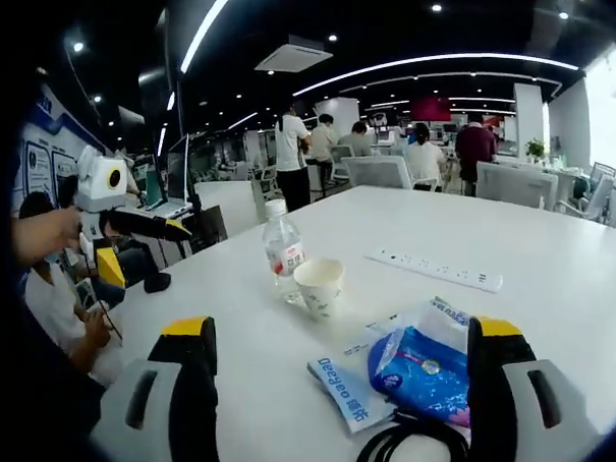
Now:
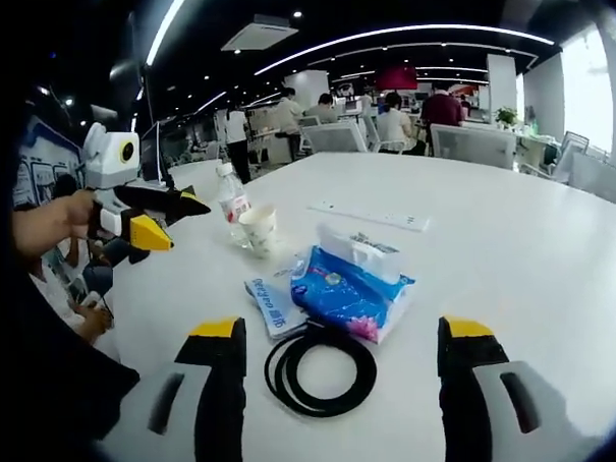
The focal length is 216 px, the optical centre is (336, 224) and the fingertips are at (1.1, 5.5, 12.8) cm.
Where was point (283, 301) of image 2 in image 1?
[361, 388]
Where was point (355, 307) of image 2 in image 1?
[459, 399]
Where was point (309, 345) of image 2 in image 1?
[399, 440]
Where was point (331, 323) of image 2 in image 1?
[428, 416]
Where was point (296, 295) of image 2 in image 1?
[386, 387]
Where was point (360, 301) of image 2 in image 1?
[465, 392]
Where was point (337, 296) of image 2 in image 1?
[439, 388]
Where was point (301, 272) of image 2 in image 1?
[390, 356]
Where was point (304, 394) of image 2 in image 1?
out of view
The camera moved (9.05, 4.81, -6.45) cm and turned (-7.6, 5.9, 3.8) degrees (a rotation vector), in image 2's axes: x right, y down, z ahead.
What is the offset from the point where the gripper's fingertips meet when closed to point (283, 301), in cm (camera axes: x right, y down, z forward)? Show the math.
Match in image 1: (361, 388)
Lens distortion: too large to triangulate
Estimated depth ≈ 27.8 cm
Right of the camera ≈ -7.3 cm
Down from the camera ≈ 10.7 cm
Offset = (right, down, depth) - fingertips = (-7.3, 10.7, 27.8) - (1.1, 5.5, 12.8) = (-8.4, 5.2, 15.0) cm
If I closed now, would that point be between the fingertips? no
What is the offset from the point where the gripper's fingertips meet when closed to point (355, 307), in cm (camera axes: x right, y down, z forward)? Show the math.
Match in image 1: (459, 399)
Lens distortion: too large to triangulate
Estimated depth ≈ 22.2 cm
Right of the camera ≈ 2.1 cm
Down from the camera ≈ 9.1 cm
Offset = (right, down, depth) - fingertips = (2.1, 9.1, 22.2) - (1.1, 5.5, 12.8) = (1.0, 3.6, 9.4) cm
If I closed now, would that point be between the fingertips? no
